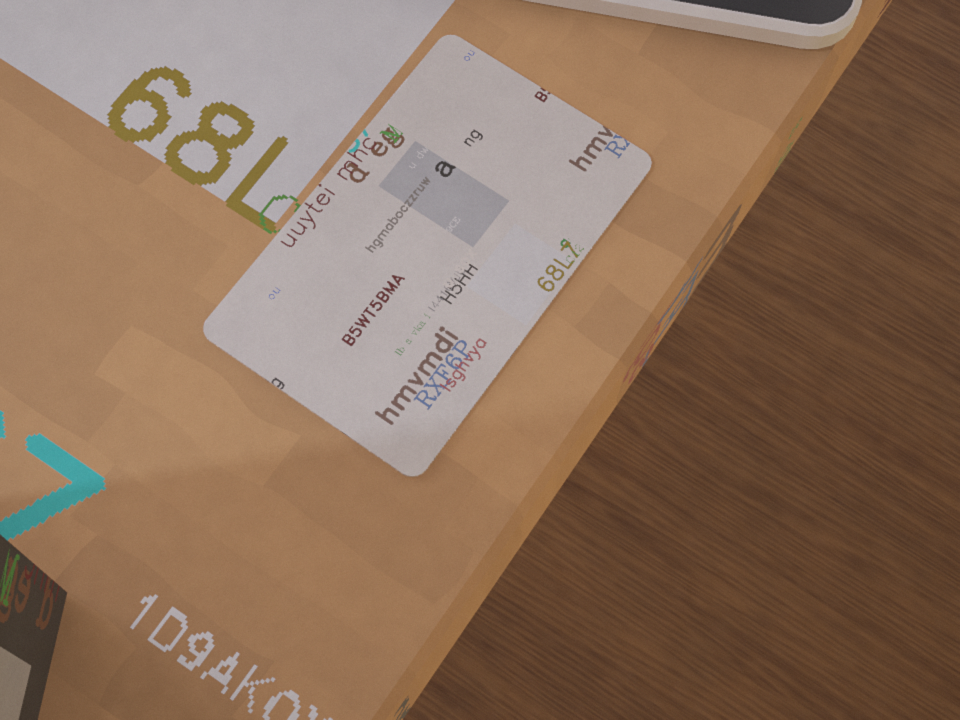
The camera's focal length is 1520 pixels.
Is point <878, 299> nearer the camera than the card at <428, 253>, or is it the reverse? -> card at <428, 253>
i need the depth for point <130, 582>
Give it in cm. Number only. -> 28.6
What's the camera's distance to point <341, 38>, in cm? Number only. -> 32.8
Say the depth of point <463, 202>. Give it in cm. Number only. -> 31.4
